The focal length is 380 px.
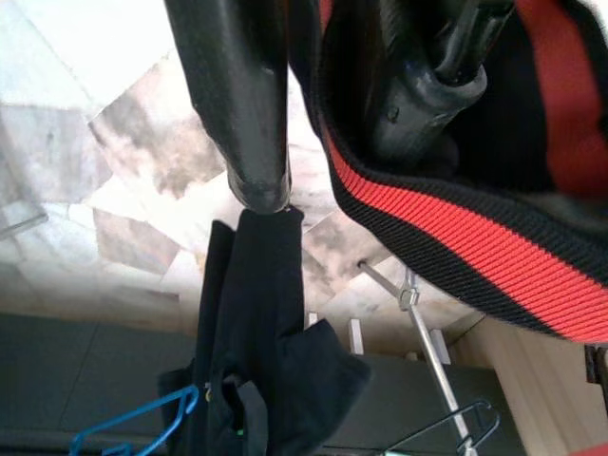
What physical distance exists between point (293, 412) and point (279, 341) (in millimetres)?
133

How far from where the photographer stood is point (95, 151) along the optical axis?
3.270 feet

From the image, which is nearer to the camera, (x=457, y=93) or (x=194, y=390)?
(x=457, y=93)

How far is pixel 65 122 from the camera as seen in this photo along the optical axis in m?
0.94

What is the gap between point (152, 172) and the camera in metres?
1.05

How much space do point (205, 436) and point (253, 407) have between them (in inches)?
5.38

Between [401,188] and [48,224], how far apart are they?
4.584 feet

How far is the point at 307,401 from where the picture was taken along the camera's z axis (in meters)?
0.61

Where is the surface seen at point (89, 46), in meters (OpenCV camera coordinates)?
(-0.464, -0.405, 0.812)

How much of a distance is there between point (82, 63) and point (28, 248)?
2.466 ft

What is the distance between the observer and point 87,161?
101.9 cm

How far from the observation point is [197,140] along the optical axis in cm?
97.3

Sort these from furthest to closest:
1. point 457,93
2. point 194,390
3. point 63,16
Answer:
point 63,16 → point 194,390 → point 457,93

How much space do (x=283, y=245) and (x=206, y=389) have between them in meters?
0.34

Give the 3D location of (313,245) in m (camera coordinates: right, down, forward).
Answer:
(0.033, 0.042, 1.247)

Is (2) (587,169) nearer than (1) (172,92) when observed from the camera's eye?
Yes

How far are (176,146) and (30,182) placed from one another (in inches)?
18.13

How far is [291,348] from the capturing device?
2.242ft

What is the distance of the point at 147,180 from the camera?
1.06 m

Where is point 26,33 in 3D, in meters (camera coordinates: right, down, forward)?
(-0.589, -0.422, 0.796)

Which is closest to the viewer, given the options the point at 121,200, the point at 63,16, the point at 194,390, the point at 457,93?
the point at 457,93

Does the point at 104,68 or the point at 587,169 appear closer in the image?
the point at 587,169

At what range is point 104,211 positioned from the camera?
3.780ft
